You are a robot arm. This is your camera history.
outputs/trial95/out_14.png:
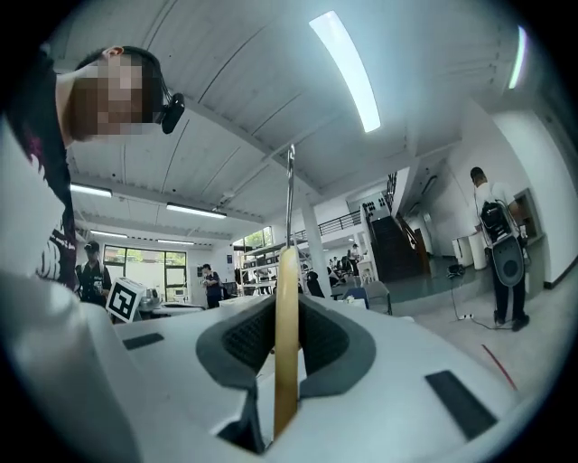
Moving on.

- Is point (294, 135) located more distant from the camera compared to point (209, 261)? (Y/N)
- N
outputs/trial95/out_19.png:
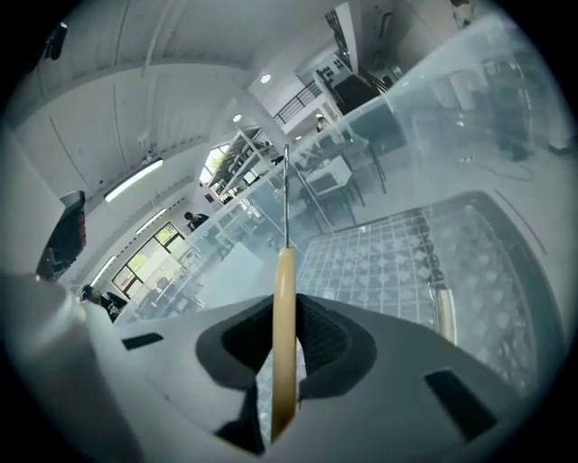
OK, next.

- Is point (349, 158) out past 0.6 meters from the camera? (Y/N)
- N
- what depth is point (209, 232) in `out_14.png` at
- 4.34 meters
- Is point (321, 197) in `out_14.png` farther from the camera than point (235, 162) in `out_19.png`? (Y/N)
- Y
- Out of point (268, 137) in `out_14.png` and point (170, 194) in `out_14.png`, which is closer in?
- Point (268, 137) in `out_14.png`
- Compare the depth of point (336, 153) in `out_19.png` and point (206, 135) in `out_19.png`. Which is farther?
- Point (206, 135) in `out_19.png`
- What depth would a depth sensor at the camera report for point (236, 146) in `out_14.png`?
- 1.57 meters
